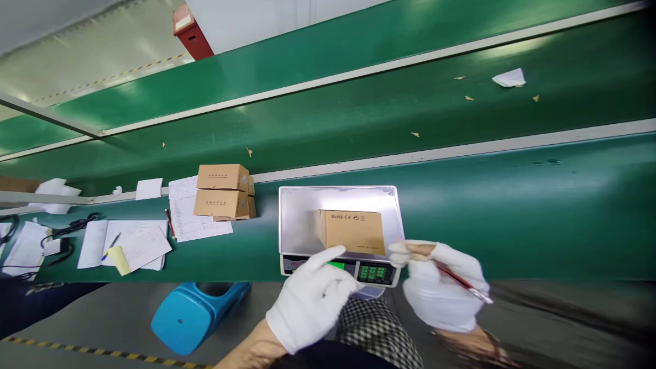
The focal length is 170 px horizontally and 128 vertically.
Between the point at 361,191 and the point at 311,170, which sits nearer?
the point at 361,191

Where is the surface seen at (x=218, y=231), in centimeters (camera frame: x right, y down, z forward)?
(-34.7, 21.3, 50.1)

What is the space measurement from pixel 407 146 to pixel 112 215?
3.727 feet

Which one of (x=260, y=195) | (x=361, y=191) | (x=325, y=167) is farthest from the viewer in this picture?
(x=325, y=167)

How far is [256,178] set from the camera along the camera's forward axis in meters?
0.541

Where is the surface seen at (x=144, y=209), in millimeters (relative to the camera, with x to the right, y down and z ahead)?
(-675, 134, 468)

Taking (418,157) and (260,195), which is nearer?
(260,195)

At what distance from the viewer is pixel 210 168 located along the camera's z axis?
1.221 feet

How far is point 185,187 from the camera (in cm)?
51.2

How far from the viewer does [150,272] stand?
446 mm

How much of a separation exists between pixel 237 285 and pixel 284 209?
96.7cm

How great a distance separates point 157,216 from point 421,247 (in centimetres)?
73.5

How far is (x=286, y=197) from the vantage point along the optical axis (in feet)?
1.413

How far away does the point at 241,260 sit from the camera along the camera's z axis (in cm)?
55.4

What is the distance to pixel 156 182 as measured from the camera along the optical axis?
0.489 metres

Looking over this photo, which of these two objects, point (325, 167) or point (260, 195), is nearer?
point (260, 195)

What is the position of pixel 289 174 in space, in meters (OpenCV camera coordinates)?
(-0.117, -0.041, 0.557)

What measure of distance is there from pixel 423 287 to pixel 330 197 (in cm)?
24.3

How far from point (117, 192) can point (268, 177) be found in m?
0.667

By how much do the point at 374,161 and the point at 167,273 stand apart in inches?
34.28

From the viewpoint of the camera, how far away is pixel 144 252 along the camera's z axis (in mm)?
429

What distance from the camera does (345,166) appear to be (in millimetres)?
615

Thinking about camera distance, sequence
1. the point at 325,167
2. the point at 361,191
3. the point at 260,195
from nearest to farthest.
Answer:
the point at 361,191 < the point at 260,195 < the point at 325,167
